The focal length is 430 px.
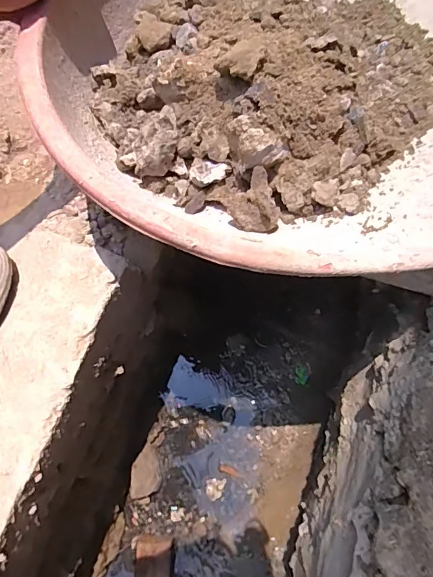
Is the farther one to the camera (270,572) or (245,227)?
(270,572)

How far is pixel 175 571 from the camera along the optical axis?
31.09 inches

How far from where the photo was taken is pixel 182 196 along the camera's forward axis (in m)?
0.44

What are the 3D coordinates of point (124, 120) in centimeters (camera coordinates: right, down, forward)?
(-10.0, -18.3, 45.1)

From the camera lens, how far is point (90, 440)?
0.61 meters

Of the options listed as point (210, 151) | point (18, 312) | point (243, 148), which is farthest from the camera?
point (18, 312)

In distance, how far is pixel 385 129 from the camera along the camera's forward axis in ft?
1.41

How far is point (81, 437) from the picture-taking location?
56.5 centimetres

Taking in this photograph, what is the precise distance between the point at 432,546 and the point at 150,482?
0.52 m

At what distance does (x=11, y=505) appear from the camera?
1.474 feet

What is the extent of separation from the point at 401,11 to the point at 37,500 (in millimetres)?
683

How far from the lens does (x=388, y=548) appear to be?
41.2cm

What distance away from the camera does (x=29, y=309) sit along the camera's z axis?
1.639 feet

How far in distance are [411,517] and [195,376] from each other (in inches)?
20.11

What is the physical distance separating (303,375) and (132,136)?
1.968 feet

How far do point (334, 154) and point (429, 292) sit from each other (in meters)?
0.16

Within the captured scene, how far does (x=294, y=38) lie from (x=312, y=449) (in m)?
0.70

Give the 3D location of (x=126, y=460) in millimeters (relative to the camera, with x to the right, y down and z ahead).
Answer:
(-157, 294, 770)

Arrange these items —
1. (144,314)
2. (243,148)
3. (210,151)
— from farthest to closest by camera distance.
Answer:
(144,314), (210,151), (243,148)

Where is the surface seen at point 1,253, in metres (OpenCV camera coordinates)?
(-0.257, -0.043, 0.506)

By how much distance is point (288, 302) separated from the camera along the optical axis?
2.956 ft

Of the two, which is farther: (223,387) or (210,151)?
(223,387)
